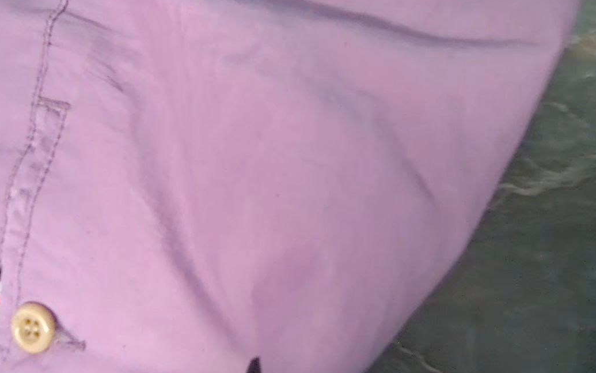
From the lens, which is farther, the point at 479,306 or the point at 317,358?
the point at 479,306

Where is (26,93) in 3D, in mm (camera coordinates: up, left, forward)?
(30, 93, 127)

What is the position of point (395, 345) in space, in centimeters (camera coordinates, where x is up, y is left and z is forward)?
(-4.3, -2.8, 11.8)

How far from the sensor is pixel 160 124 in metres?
0.117

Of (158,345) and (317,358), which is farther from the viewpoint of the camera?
(158,345)

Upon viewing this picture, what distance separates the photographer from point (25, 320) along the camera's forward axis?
0.389ft

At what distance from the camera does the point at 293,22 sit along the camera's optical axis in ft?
0.350

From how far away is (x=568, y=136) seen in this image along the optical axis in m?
0.113

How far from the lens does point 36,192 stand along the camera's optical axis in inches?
4.79

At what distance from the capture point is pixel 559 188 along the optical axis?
113 millimetres

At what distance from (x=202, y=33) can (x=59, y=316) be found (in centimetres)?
9.1

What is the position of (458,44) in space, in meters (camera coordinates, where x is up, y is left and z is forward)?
(0.035, -0.042, 0.103)

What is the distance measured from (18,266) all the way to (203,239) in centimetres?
6.4

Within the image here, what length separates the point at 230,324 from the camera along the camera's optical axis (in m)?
0.109

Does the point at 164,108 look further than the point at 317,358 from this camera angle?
Yes

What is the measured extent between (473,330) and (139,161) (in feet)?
0.354

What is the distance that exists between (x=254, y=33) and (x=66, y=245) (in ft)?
0.274

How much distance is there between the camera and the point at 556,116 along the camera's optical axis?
11.4 centimetres

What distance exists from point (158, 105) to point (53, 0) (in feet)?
0.193

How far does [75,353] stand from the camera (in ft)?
0.380

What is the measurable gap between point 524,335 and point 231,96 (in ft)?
0.334
